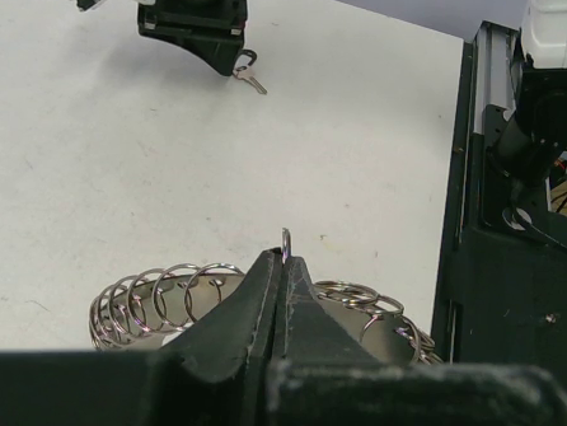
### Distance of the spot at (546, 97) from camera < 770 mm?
Yes

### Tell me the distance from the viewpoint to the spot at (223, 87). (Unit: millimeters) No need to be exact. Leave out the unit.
555

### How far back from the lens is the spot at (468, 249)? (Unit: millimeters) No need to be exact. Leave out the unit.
460

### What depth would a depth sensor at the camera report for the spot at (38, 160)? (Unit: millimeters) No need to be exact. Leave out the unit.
455

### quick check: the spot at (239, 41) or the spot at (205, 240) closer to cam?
spot at (205, 240)

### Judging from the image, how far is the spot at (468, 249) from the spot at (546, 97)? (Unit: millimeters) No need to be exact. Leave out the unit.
150

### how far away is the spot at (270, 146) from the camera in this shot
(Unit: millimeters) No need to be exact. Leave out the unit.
508

